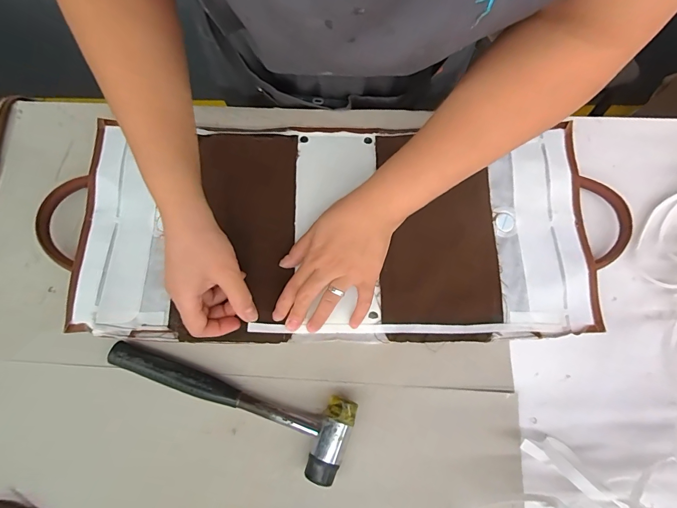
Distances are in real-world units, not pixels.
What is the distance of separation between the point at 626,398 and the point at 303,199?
37.5 cm

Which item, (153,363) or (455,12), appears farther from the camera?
(153,363)

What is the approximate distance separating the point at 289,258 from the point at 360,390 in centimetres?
14.4

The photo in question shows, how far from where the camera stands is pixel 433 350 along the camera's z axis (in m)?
0.36

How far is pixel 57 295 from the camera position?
1.253 ft

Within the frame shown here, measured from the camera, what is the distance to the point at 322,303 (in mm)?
342

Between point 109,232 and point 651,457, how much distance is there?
0.56m

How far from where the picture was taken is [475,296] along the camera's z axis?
372 millimetres

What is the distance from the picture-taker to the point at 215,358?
0.35m

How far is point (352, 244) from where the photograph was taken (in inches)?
13.16

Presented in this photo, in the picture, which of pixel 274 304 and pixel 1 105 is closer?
pixel 274 304

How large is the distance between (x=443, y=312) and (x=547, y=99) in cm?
20.2

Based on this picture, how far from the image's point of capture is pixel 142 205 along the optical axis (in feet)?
1.30

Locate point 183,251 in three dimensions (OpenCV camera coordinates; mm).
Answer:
(-125, -2, 297)

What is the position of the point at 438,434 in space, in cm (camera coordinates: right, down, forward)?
(9.1, 16.4, 33.7)

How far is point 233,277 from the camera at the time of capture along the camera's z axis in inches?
12.37

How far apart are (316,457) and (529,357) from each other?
8.83 inches

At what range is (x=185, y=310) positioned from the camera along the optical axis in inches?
12.20

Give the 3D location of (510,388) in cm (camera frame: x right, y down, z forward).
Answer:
(16.6, 12.9, 35.6)

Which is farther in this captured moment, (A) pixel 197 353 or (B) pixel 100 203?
(B) pixel 100 203

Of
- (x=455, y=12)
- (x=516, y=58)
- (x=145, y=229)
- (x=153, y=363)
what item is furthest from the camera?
(x=145, y=229)

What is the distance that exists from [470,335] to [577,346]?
0.356 ft

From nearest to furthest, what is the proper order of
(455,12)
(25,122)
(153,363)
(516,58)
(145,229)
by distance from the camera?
(455,12) < (516,58) < (153,363) < (145,229) < (25,122)
